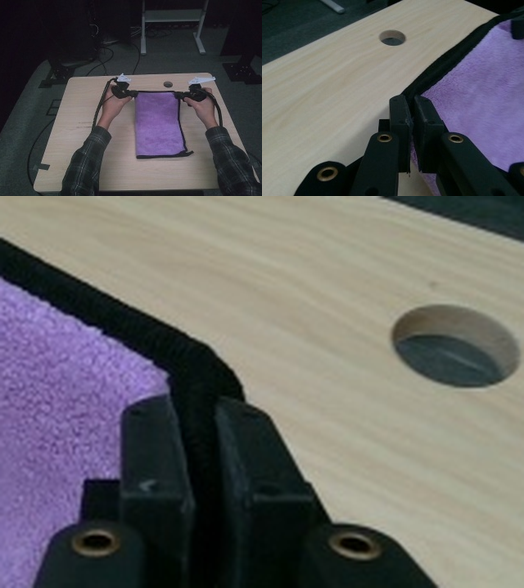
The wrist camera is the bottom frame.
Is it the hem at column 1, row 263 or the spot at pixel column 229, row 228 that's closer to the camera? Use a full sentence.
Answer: Of the hem at column 1, row 263 and the spot at pixel column 229, row 228, the camera is closer to the hem at column 1, row 263.
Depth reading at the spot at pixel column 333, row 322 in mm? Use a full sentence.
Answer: From where the picture was taken, the spot at pixel column 333, row 322 is about 282 millimetres away.
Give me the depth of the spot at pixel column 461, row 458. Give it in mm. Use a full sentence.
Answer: Measured from the camera, the spot at pixel column 461, row 458 is 237 millimetres away.
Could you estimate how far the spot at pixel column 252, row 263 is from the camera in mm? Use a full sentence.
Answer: Seen from the camera, the spot at pixel column 252, row 263 lies at a depth of 308 millimetres.
